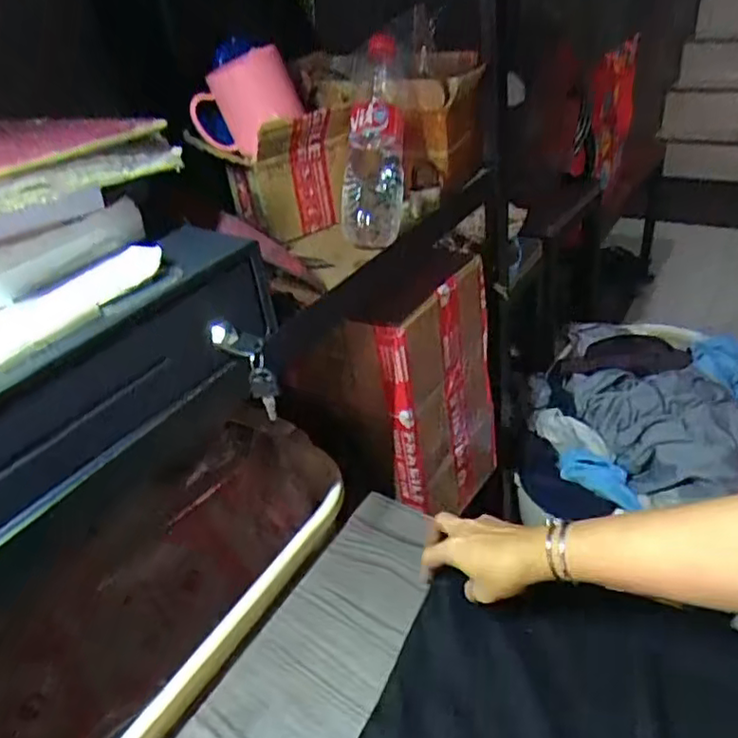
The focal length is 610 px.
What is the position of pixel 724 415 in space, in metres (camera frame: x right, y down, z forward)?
(0.627, 0.083, 1.084)

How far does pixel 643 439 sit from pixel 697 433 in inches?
3.39

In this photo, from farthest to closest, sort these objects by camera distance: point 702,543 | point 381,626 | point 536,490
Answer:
point 536,490
point 381,626
point 702,543

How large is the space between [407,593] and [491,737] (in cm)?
15.5

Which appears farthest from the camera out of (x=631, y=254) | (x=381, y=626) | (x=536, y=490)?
(x=631, y=254)

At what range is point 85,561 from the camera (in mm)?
727

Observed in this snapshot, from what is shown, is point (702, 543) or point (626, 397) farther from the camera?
point (626, 397)

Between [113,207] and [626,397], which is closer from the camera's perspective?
[113,207]

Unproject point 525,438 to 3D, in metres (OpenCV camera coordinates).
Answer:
(0.299, 0.133, 1.167)

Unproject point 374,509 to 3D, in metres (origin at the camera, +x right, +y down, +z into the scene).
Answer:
(0.006, 0.162, 0.707)

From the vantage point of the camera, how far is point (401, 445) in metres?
0.794

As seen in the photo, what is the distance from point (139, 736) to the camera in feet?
1.698

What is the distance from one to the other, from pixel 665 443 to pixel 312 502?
64.2cm

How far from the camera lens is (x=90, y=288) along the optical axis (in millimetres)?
413

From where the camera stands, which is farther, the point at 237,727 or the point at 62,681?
the point at 62,681

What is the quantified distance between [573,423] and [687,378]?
0.749 feet

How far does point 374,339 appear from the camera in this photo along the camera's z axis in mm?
709

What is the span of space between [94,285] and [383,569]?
0.411 metres

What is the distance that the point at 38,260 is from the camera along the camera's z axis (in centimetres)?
43.3

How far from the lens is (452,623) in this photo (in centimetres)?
55.8

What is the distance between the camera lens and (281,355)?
799 mm

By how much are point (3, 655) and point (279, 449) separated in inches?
14.63

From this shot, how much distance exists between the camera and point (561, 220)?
127.1 cm
